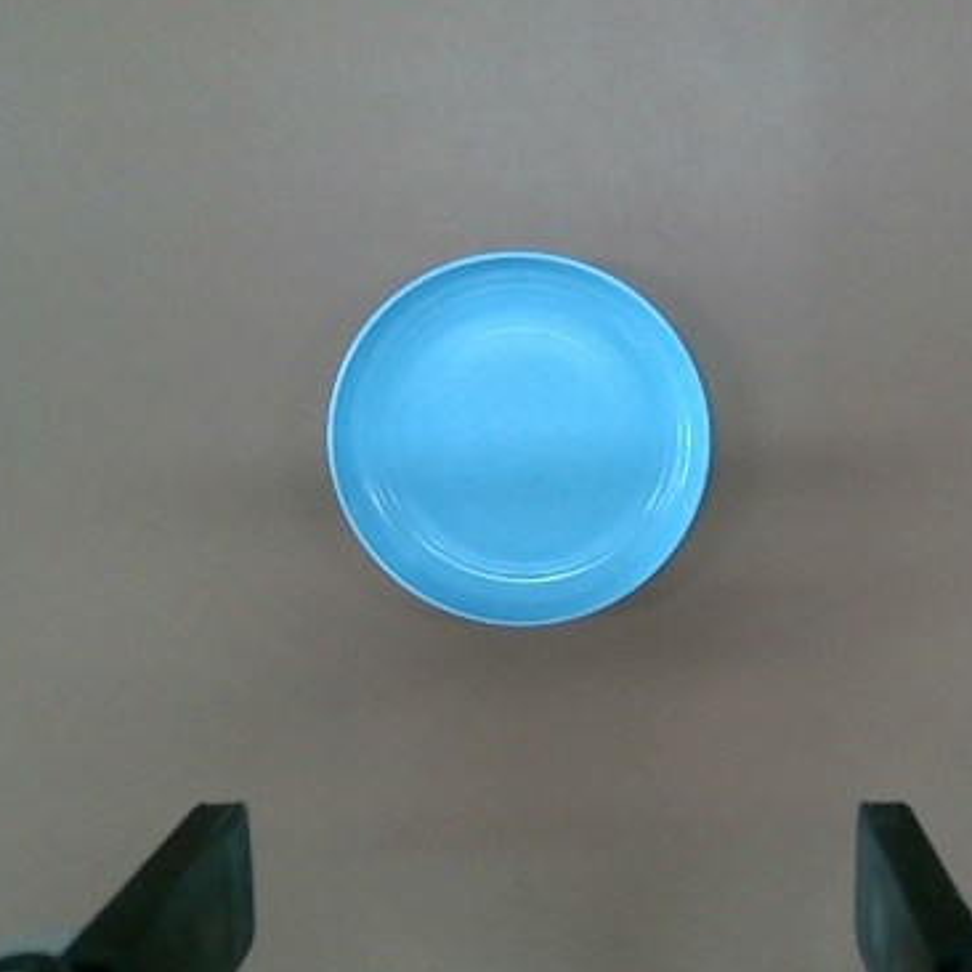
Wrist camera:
1. will need to grip the blue plate seen at [516, 436], how wide is it
Roughly is fine.
About 197 mm.
